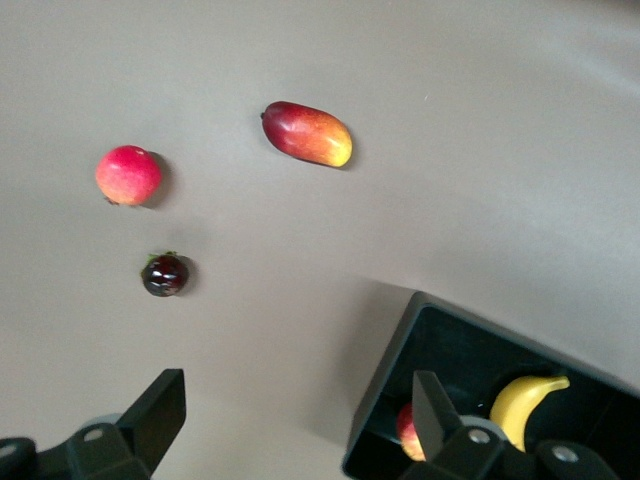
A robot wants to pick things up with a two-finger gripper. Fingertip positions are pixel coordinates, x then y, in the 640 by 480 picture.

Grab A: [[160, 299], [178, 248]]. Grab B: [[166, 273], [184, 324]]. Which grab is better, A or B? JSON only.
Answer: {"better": "A", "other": "finger_hits_object"}

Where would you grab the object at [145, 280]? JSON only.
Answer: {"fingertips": [[158, 248], [179, 299]]}

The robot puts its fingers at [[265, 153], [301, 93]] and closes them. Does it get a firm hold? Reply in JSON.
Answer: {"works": true}

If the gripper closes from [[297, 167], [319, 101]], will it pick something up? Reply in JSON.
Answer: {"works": true}

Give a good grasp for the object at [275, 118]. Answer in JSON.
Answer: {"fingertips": [[299, 167], [315, 101]]}

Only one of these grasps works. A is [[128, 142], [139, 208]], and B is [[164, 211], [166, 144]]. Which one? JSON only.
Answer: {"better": "A", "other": "misses"}

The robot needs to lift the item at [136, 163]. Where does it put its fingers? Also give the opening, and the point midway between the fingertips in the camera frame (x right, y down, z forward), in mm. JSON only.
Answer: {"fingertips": [[130, 208], [131, 141]], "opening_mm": 90, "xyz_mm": [-261, -93, 522]}

